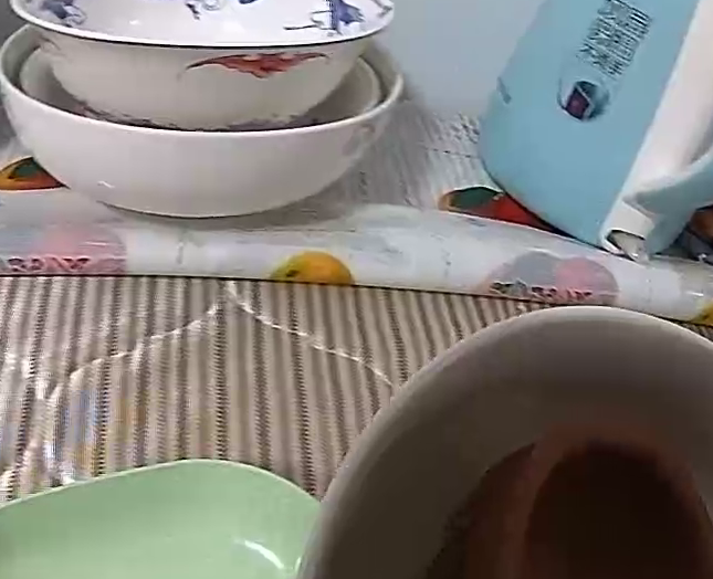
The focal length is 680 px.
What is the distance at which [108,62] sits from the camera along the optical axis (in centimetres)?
24.9

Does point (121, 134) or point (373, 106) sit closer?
point (121, 134)

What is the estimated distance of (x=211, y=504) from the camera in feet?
0.667

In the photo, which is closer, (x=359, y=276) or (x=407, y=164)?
(x=359, y=276)

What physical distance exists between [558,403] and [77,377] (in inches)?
7.78

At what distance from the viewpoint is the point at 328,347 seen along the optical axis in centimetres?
29.7

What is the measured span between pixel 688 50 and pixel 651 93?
0.032m

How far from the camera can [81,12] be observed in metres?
0.327

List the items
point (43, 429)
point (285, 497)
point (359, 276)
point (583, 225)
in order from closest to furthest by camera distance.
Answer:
1. point (285, 497)
2. point (43, 429)
3. point (359, 276)
4. point (583, 225)

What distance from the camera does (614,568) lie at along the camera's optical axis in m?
0.118

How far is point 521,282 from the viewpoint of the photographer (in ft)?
1.095

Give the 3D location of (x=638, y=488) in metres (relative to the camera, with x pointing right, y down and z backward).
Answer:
(0.055, 0.036, -0.119)

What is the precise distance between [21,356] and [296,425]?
0.388 feet

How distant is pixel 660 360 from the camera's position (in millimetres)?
125

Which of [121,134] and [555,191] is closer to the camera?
[121,134]

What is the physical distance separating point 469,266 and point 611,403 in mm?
197

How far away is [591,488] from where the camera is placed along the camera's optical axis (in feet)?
0.387

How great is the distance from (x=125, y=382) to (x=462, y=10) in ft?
1.094

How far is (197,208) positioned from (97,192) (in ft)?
0.143

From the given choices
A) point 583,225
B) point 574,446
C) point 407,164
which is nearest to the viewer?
point 574,446

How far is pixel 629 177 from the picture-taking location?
0.350 meters

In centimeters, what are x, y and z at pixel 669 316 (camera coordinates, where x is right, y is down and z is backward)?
(18.2, 0.7, -37.1)

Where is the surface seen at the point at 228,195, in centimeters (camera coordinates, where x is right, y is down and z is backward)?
(-5.2, -4.1, -28.1)
